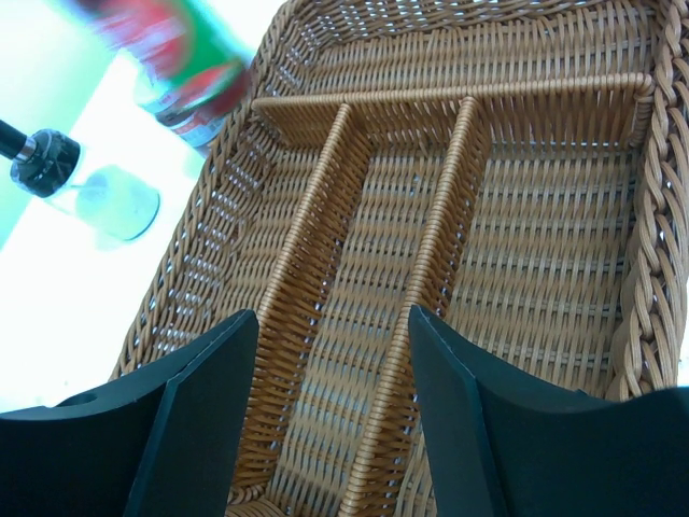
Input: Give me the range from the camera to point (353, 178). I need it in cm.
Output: 29.9
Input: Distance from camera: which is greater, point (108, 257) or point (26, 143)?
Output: point (108, 257)
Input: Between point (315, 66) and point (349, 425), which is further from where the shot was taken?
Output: point (315, 66)
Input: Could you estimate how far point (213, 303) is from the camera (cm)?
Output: 32.6
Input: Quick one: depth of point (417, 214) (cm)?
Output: 28.5
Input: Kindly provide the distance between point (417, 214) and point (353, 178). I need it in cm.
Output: 5.2
